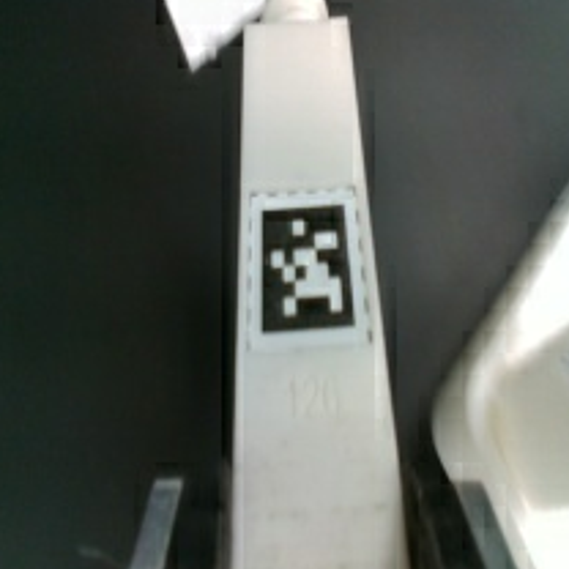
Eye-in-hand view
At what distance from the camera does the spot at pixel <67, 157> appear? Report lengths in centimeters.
19.9
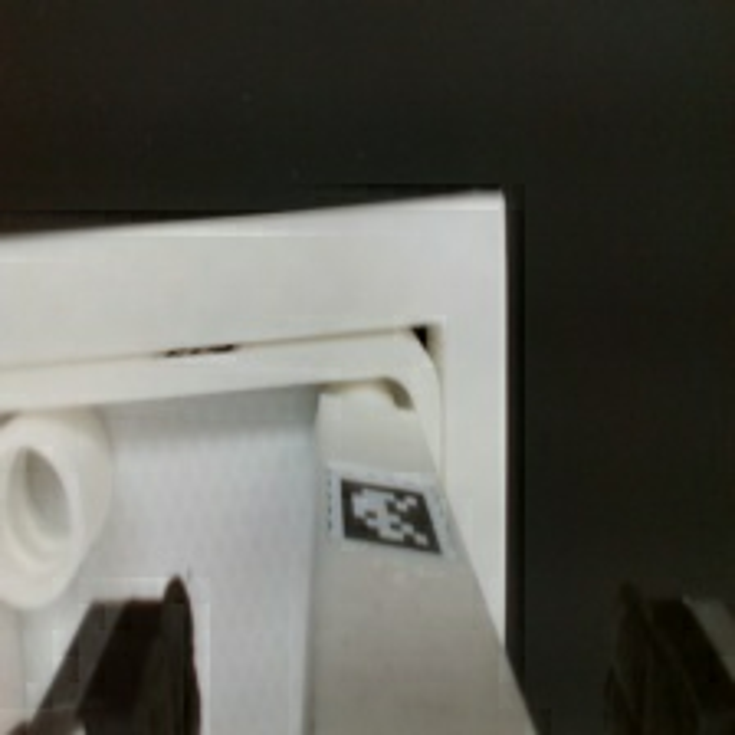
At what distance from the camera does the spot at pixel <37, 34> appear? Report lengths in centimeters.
16.7
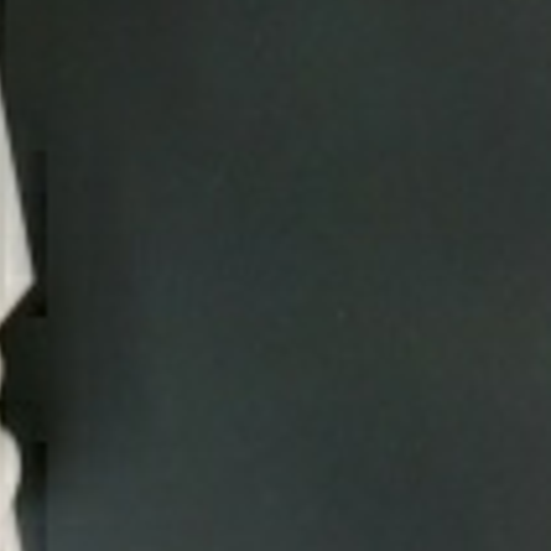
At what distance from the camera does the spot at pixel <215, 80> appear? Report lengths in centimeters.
14.0
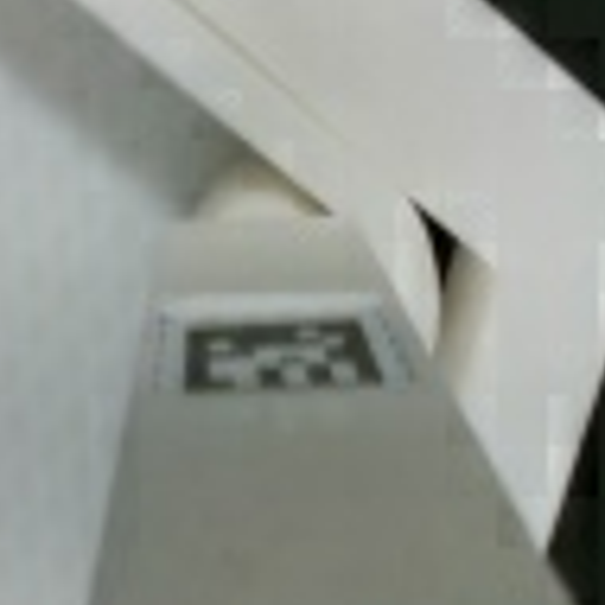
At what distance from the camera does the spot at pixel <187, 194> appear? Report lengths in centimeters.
18.8
